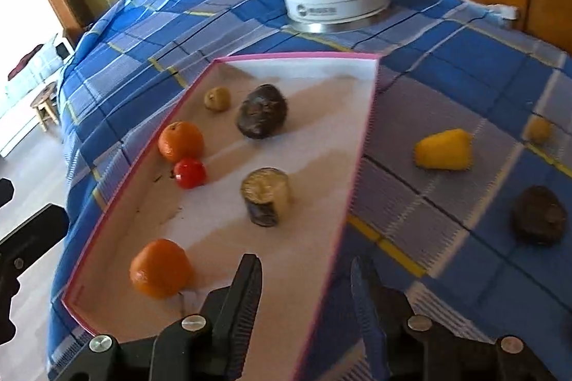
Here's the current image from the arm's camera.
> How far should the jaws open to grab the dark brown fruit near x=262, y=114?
around 46 mm
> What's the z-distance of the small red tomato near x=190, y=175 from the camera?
around 242 mm
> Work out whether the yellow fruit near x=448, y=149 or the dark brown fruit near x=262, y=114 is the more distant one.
the dark brown fruit
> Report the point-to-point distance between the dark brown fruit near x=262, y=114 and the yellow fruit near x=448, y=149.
around 148 mm
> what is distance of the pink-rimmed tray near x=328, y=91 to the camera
around 298 mm
